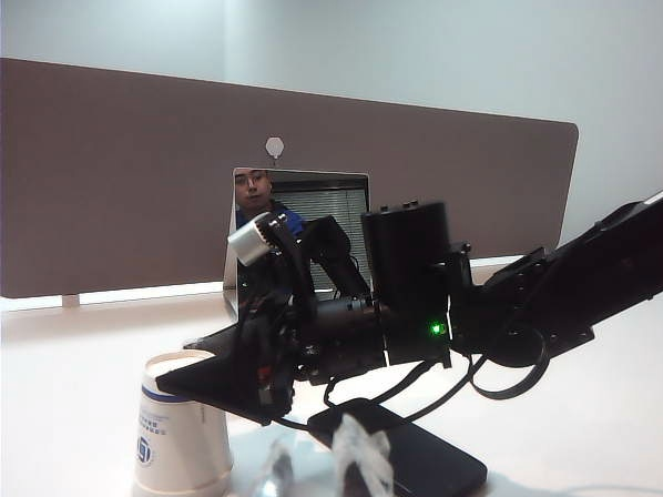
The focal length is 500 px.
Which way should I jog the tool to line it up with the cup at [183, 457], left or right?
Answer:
Left
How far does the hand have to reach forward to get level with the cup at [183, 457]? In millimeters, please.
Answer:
~181 millimeters
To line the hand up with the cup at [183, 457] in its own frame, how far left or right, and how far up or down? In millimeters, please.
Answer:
Left by 120 millimeters, down by 211 millimeters
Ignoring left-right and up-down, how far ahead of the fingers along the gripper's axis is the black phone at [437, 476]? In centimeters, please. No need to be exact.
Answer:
~21 centimeters
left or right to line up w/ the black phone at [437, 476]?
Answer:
Right
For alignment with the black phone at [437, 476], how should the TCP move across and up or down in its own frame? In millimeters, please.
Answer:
Right by 67 millimeters, down by 270 millimeters
